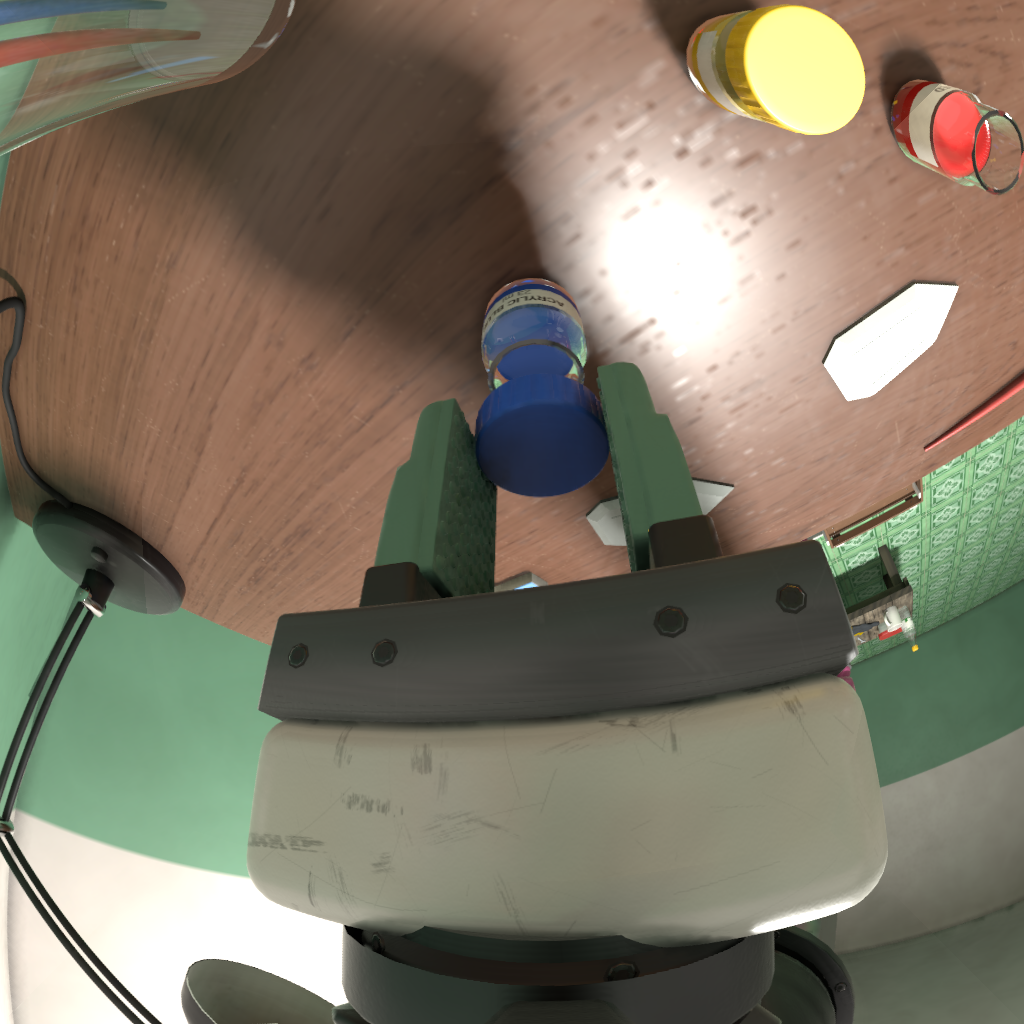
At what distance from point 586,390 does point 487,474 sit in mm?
35

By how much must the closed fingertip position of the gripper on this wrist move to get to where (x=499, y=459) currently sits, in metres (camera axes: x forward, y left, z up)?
(-0.004, 0.012, -0.008)

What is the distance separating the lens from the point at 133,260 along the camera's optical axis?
0.13 metres

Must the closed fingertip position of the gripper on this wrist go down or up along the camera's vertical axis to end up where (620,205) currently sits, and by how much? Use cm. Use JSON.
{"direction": "up", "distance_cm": 8.2}

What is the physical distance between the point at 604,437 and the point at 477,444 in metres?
0.03

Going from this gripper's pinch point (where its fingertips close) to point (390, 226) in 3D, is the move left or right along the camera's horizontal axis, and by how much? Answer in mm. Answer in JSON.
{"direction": "left", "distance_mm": 51}

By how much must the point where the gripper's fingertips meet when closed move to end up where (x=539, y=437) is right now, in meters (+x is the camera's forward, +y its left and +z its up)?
(-0.010, 0.001, -0.003)

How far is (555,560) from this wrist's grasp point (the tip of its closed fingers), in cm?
18.7

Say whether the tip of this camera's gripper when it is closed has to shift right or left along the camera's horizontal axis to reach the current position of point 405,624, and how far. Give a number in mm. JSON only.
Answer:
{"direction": "left", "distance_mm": 25}

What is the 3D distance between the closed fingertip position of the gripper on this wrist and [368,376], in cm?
10.1

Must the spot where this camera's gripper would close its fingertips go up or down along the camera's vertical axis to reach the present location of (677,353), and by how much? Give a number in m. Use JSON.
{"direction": "up", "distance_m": 0.045}

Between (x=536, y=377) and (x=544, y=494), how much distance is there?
0.04 metres

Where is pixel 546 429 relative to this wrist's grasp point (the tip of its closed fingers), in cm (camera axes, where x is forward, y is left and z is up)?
(-1.3, 0.0, -0.1)

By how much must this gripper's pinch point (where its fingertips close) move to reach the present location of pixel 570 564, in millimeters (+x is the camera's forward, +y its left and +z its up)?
(182, -31, -57)

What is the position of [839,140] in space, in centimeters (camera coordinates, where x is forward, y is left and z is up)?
(10.0, -11.5, 13.1)

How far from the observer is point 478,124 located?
4.42 inches

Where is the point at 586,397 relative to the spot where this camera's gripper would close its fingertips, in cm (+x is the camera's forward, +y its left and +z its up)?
(-1.3, -1.1, 0.7)

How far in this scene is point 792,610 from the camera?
5.6 cm

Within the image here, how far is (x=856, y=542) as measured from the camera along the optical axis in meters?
1.70

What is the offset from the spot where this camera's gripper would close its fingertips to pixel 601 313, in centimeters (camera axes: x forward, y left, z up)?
(4.0, -2.6, 5.5)
